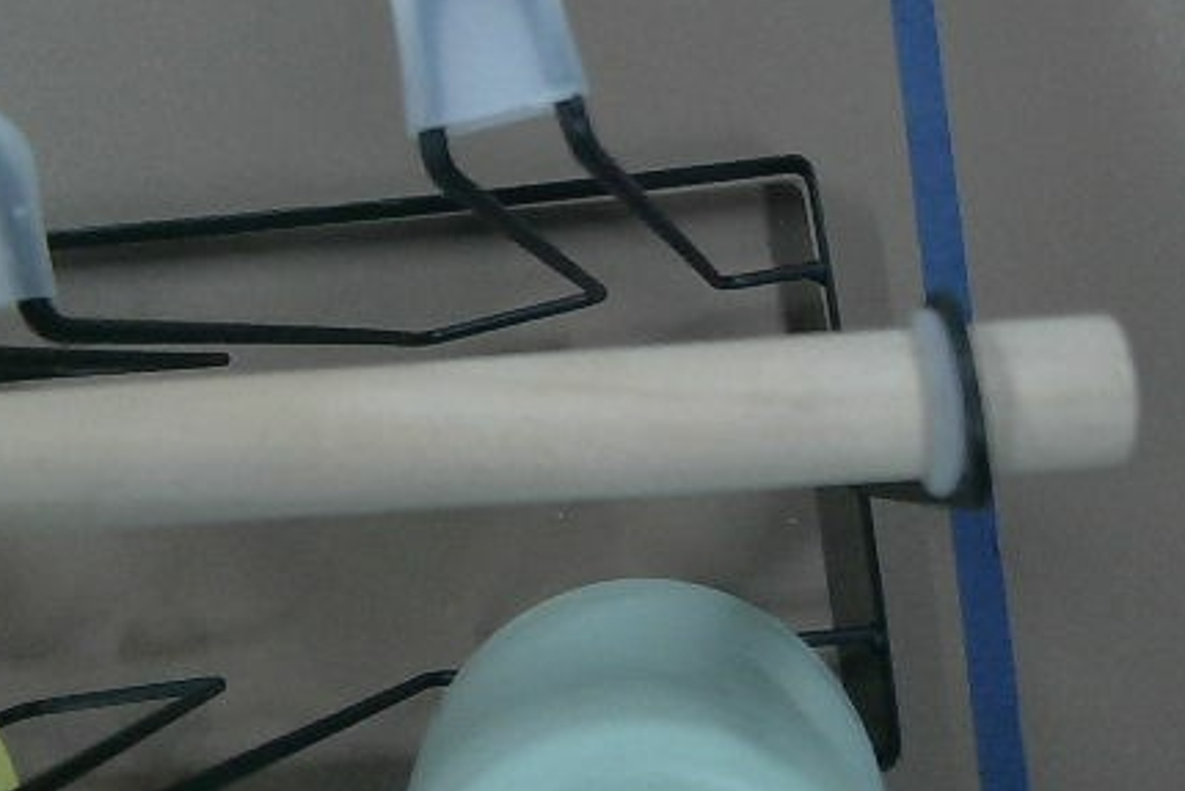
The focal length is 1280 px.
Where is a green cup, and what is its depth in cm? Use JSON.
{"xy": [643, 753], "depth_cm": 13.8}
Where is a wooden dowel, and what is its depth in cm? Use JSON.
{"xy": [431, 439], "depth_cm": 11.5}
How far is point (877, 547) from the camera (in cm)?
28.3
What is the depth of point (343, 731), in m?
0.285
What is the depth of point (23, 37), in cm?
32.8
